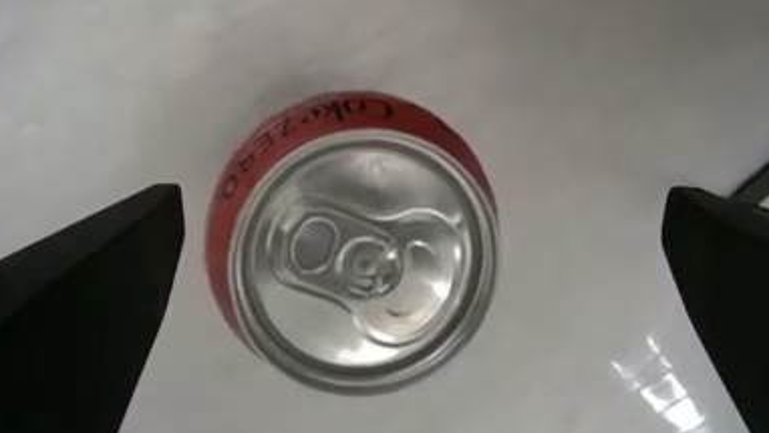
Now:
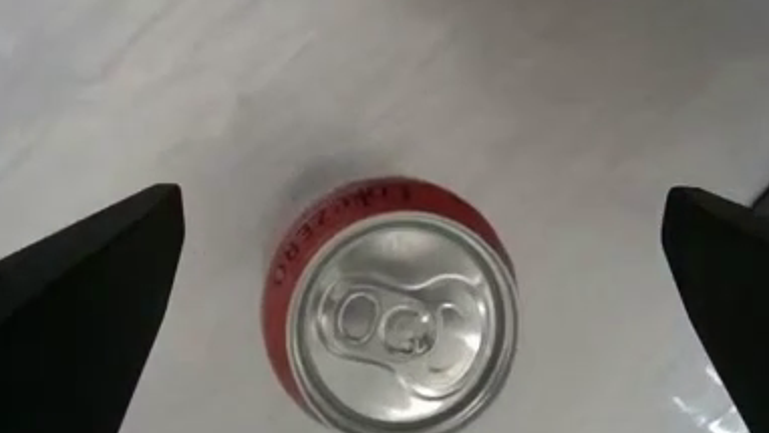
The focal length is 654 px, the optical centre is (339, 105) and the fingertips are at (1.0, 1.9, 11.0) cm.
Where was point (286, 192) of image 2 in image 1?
[256, 109]
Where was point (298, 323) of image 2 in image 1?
[245, 243]
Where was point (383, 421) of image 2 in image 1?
[329, 364]
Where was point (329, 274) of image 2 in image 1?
[285, 192]
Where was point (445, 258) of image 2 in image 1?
[423, 190]
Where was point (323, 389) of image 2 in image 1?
[264, 320]
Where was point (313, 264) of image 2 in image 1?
[268, 179]
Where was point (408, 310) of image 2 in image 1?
[373, 243]
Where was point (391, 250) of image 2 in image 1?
[361, 173]
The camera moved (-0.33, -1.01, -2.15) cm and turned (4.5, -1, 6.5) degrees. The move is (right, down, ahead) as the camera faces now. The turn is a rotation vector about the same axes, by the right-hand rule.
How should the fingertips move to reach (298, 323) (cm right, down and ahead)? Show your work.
Same point in image 1: (245, 243)
Lens distortion: small
Corrected for the turn = (245, 243) rotated by (-4.5, 1, -6.5) degrees = (274, 307)
Disparity in x = 274 - 298 = -24 px
Pixels from centre = 274 - 339 = -65 px
Depth = (focal length * move right - pixels from centre * move ahead) / disparity = (654 * (-0.33) - (-65) * (-2.15)) / (-24) = (-215.82 - 139.75) / (-24) = -355.57 / (-24) = 14.8 cm
Right of the camera = (x - centre x) * depth / focal length = (298 - 339) * 14.8 / 654 = -0.9 cm
Down from the camera = (y - centre y) * depth / focal length = (323 - 105) * 14.8 / 654 = 4.9 cm
From the fingertips = (right, down, depth) - fingertips = (-0.9, 4.9, 14.8) - (1.0, 1.9, 11.0) = (-1.9, 3.0, 3.8) cm
Between the fingers? no
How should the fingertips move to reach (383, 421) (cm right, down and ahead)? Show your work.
Same point in image 1: (329, 364)
Lens distortion: small
Corrected for the turn = (329, 364) rotated by (-4.5, 1, -6.5) degrees = (374, 424)
Disparity in x = 374 - 383 = -9 px, too small to triangulate
Depth by eye: about 14.9 cm
Right of the camera = (x - centre x) * depth / focal length = (383 - 339) * 14.9 / 654 = 1.0 cm
Down from the camera = (y - centre y) * depth / focal length = (421 - 105) * 14.9 / 654 = 7.2 cm
From the fingertips = (right, down, depth) - fingertips = (1.0, 7.2, 14.9) - (1.0, 1.9, 11.0) = (0.0, 5.3, 3.9) cm
Between the fingers? no
